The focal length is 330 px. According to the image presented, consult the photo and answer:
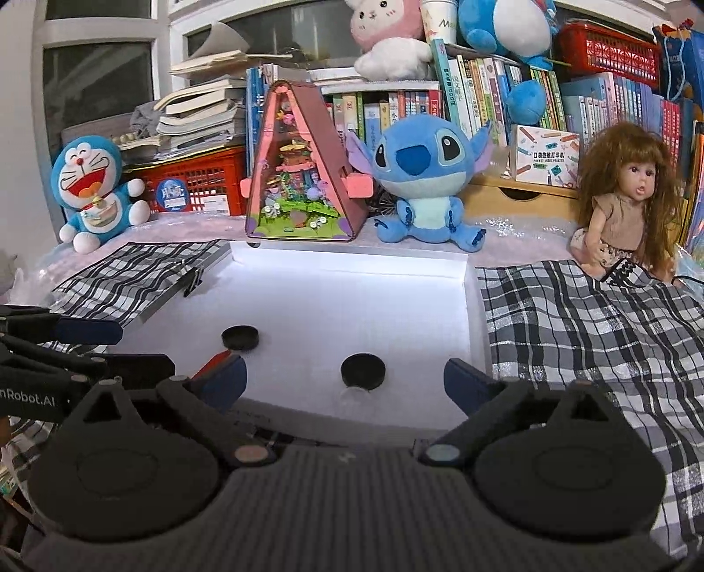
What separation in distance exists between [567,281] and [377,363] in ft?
0.861

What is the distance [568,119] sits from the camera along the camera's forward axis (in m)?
0.435

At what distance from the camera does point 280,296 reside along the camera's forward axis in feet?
1.114

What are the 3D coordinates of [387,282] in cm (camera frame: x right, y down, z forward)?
(4.2, 0.2, 35.3)

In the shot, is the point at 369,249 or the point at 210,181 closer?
the point at 369,249

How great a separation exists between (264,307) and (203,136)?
1.354 feet

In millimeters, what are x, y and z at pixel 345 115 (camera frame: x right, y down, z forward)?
(-5, -290, 527)

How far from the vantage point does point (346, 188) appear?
1.587 feet

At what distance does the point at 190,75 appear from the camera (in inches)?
20.53

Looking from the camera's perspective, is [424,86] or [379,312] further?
[424,86]

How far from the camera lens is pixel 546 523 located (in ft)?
0.108

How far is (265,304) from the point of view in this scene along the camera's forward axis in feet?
1.076

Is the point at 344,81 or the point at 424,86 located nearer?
the point at 424,86

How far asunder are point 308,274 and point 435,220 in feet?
0.641

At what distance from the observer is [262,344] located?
27.6 cm

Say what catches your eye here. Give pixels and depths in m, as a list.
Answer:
- shallow white box [352, 286]: 0.349 m

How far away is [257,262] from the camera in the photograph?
15.90 inches

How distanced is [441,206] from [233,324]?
30.9 cm
